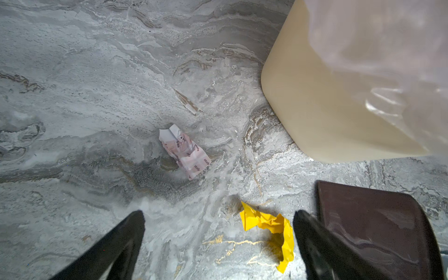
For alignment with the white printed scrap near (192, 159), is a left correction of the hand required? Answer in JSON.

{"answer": true}

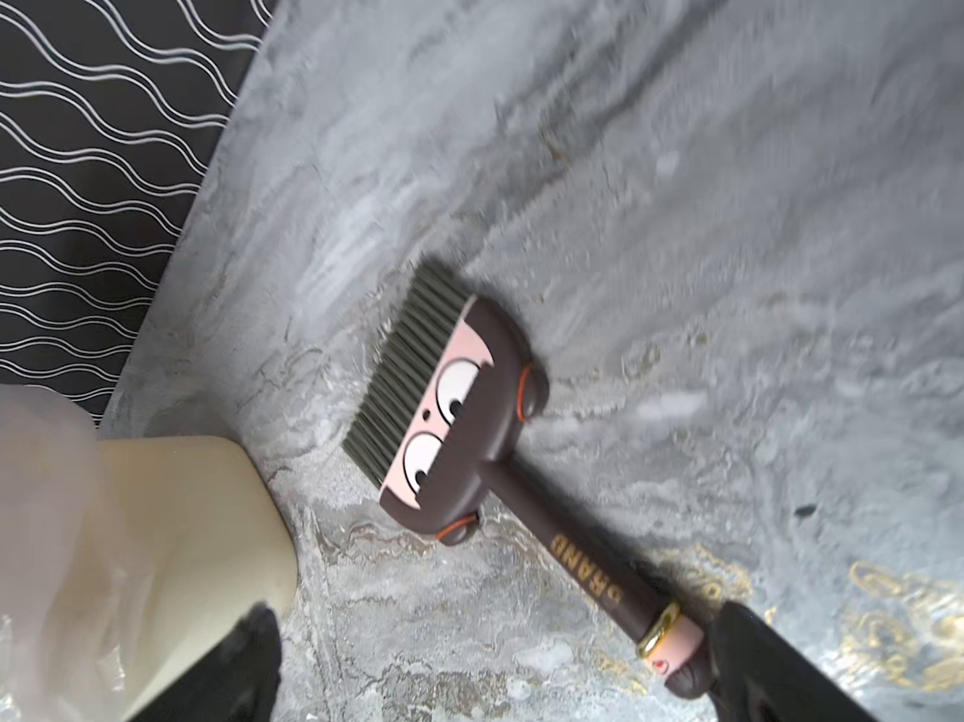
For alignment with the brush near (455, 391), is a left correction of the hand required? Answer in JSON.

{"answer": true}

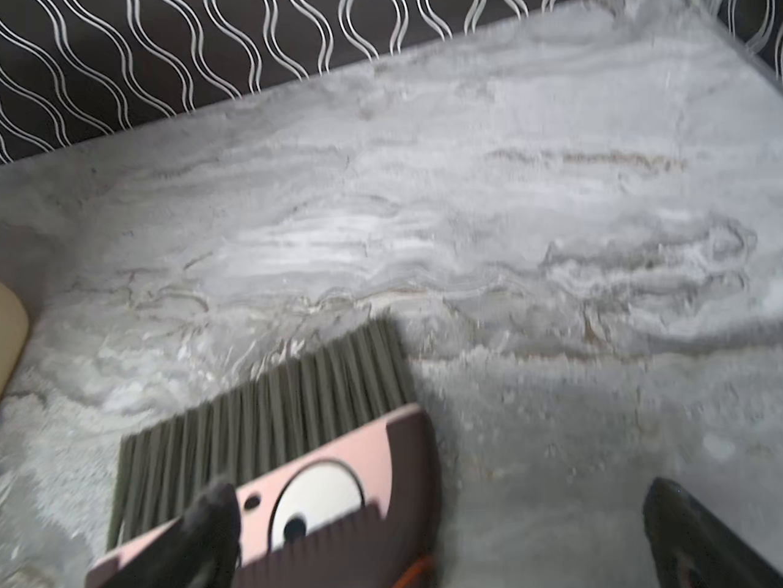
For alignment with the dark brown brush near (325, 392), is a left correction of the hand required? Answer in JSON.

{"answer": true}

